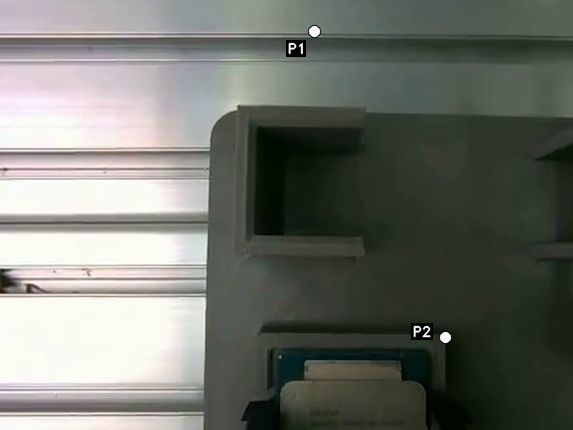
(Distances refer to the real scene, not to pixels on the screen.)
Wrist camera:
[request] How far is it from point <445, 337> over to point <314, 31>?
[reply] 11.3 cm
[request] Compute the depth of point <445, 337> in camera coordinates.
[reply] 16.3 cm
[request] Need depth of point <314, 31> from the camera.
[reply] 17.7 cm
